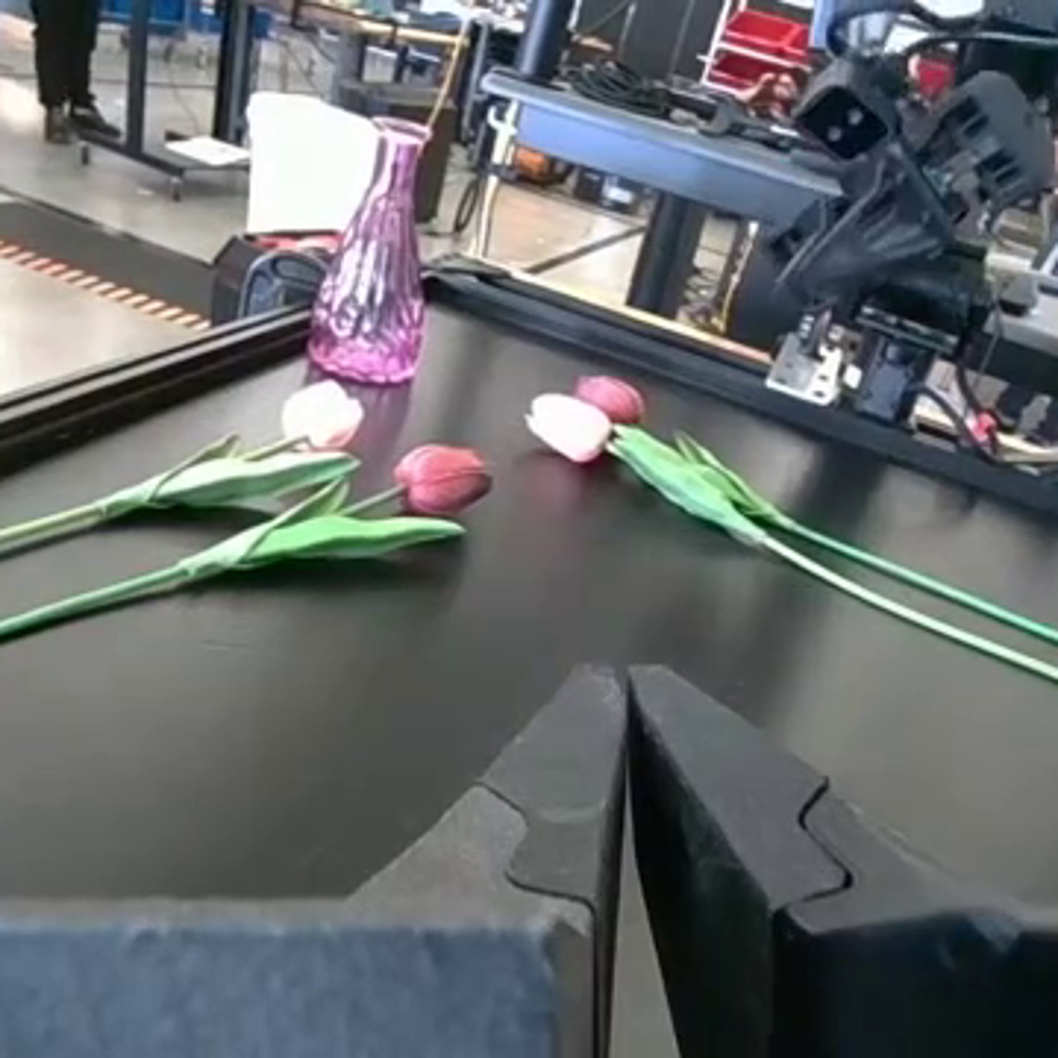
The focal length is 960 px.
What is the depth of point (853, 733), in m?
0.380
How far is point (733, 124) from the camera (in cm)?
107.1
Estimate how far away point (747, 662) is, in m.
0.407
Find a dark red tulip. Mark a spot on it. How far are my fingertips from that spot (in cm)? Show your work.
Where the fingertips would meet: at (629, 705), depth ≈ 11.0 cm
Dark red tulip: at (445, 474), depth ≈ 43.8 cm
Ahead = object depth - fingertip depth = 43.8 - 11.0 = 32.8 cm
Right of the fingertips ≈ -5.4 cm
Down from the fingertips ≈ -4.8 cm
Straight-line distance = sqrt(ahead^2 + right^2 + down^2) = sqrt(32.8^2 + (-5.4)^2 + (-4.8)^2) = 33.6 cm
